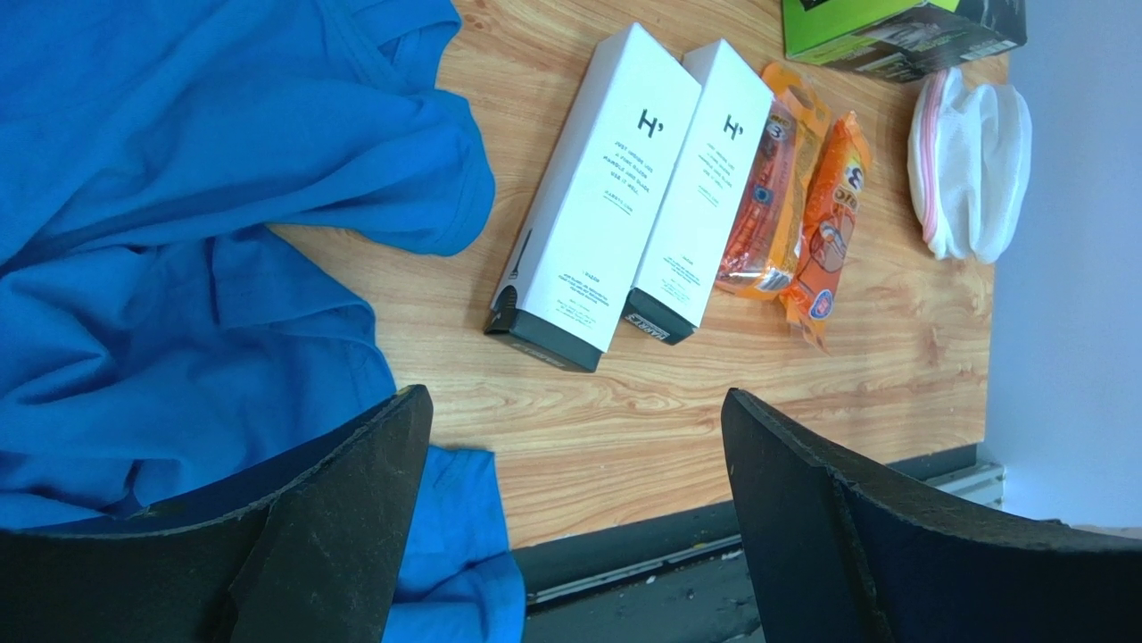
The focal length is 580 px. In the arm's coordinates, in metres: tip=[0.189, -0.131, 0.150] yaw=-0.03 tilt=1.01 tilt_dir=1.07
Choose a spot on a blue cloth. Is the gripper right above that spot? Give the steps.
Blue cloth: at (211, 117)
Spot straight below the gripper: (392, 361)
Offset right in the picture ≈ -0.074 m
Offset up in the picture ≈ 0.087 m
Picture right, in the arm's axes = (cos(yaw), sin(yaw)) = (cos(-0.03), sin(-0.03)) = (1.000, -0.030)
Picture up, in the arm's axes = (-sin(yaw), cos(yaw)) = (0.030, 1.000)
Move = offset right · picture right + offset up · picture up = -0.074 · (1.000, -0.030) + 0.087 · (0.030, 1.000) = (-0.071, 0.089) m
New position = tip + move = (0.189, -0.131) + (-0.071, 0.089) = (0.118, -0.042) m
Distance to move = √((-0.071)² + 0.089²) = 0.114 m
Lined up (within 0.02 m)? 0.114 ≥ 0.02, so no
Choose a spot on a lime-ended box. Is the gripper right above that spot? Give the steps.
Lime-ended box: at (886, 38)
Spot straight below the gripper: (392, 361)
Offset right in the picture ≈ 0.329 m
Offset up in the picture ≈ 0.221 m
Picture right, in the arm's axes = (cos(yaw), sin(yaw)) = (cos(-0.03), sin(-0.03)) = (1.000, -0.030)
Picture up, in the arm's axes = (-sin(yaw), cos(yaw)) = (0.030, 1.000)
Move = offset right · picture right + offset up · picture up = 0.329 · (1.000, -0.030) + 0.221 · (0.030, 1.000) = (0.336, 0.211) m
New position = tip + move = (0.189, -0.131) + (0.336, 0.211) = (0.525, 0.080) m
Distance to move = √(0.336² + 0.211²) = 0.397 m
Lined up (within 0.02 m)? 0.397 ≥ 0.02, so no
